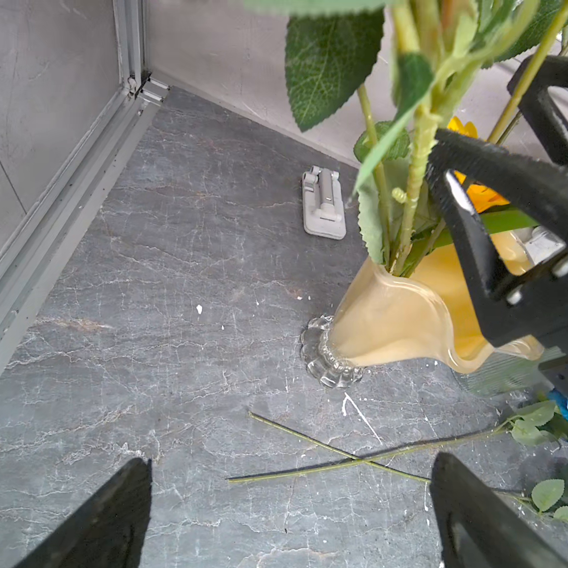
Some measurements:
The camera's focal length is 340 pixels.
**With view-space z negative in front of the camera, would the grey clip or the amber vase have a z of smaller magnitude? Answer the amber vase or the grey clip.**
the amber vase

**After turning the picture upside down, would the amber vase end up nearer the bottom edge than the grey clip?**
no

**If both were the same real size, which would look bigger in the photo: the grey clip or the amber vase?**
the amber vase

